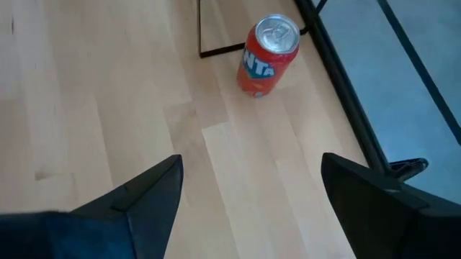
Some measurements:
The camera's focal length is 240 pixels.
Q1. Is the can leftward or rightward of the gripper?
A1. Right

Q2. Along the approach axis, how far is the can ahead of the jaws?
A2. 19.2cm

